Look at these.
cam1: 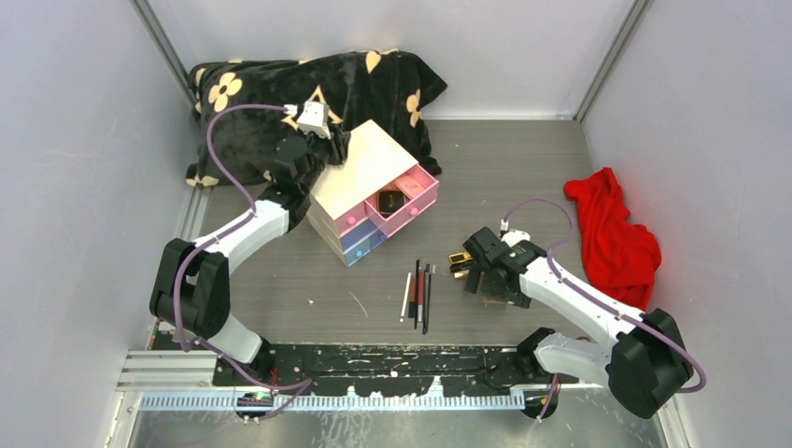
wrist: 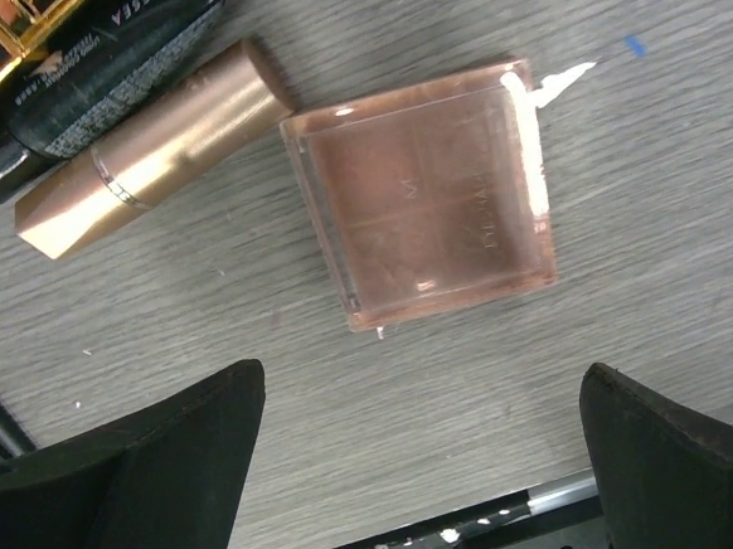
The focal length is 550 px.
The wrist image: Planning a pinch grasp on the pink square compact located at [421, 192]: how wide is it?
2.6 inches.
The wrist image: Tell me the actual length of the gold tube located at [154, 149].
3.1 inches.
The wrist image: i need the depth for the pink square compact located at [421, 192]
6.1 inches.
